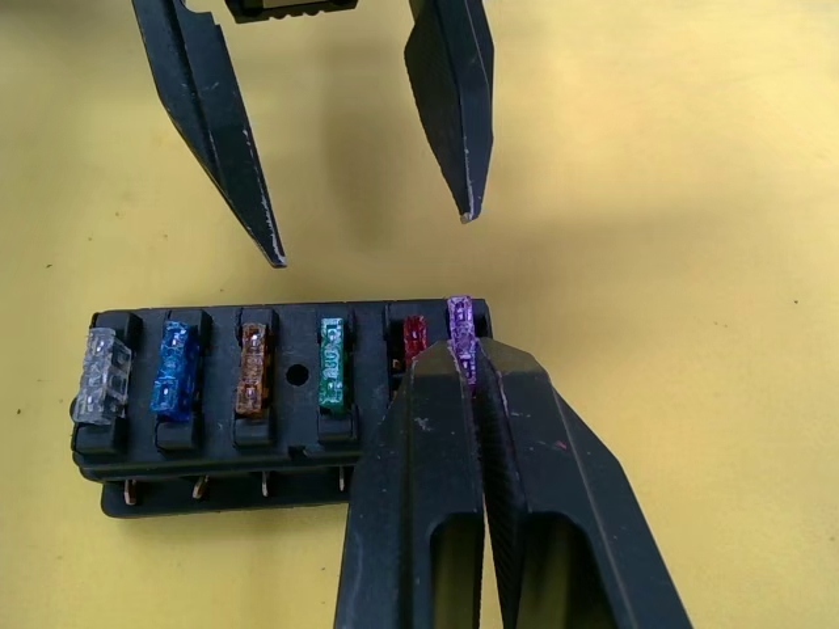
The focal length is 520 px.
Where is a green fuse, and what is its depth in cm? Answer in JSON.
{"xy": [331, 392], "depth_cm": 10.5}
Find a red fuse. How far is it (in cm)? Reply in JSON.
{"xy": [414, 333], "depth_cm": 11.6}
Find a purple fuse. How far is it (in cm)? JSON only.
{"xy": [462, 326], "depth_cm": 10.7}
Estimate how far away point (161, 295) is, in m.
0.151
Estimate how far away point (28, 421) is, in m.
0.134
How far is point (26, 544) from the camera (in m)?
0.124
